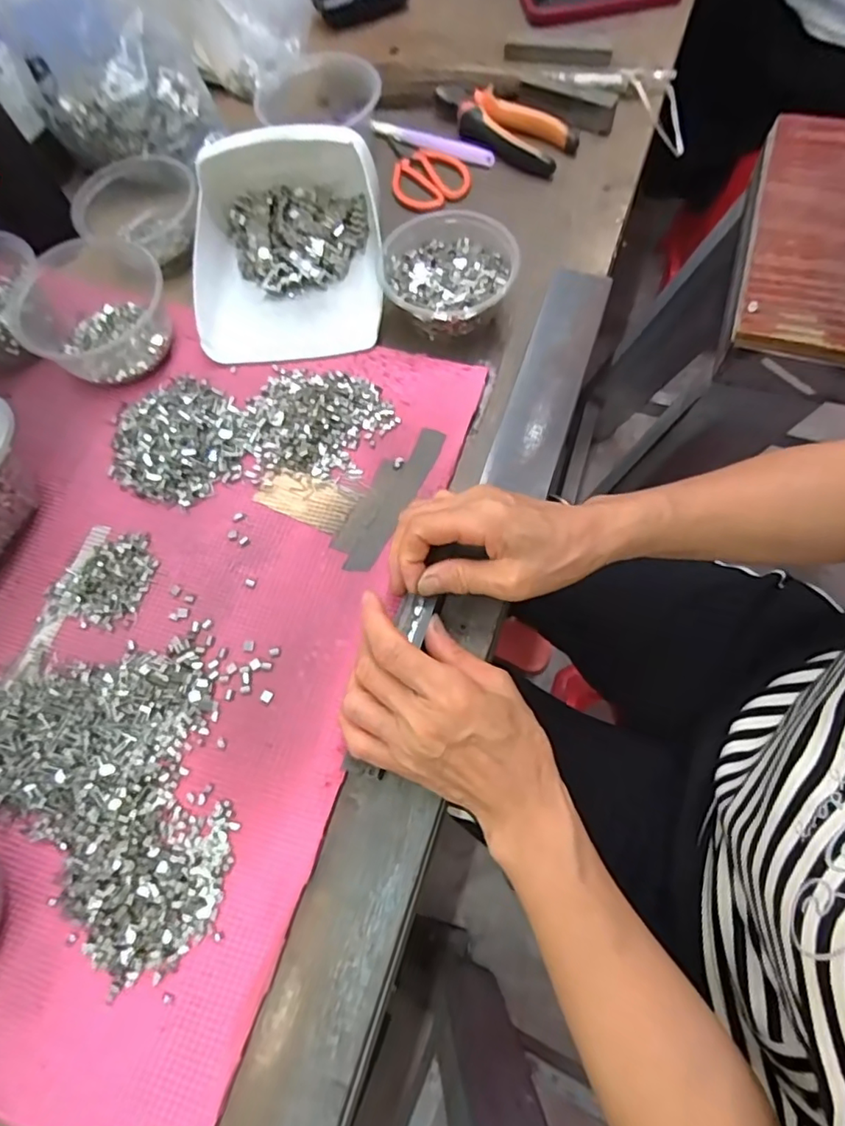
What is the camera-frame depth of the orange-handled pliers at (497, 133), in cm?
55.6
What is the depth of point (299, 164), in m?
0.427
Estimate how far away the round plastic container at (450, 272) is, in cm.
46.1
